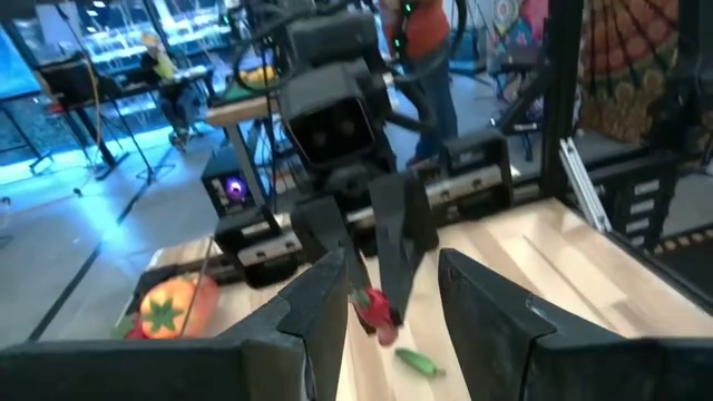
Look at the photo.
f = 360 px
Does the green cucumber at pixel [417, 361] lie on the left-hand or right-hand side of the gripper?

right

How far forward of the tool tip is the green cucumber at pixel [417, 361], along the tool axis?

8.8 inches

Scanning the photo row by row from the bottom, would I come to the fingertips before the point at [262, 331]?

no

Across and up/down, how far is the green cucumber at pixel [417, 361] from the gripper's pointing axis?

2.1 inches right, 9.8 inches down

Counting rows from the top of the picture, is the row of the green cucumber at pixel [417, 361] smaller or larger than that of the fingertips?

larger

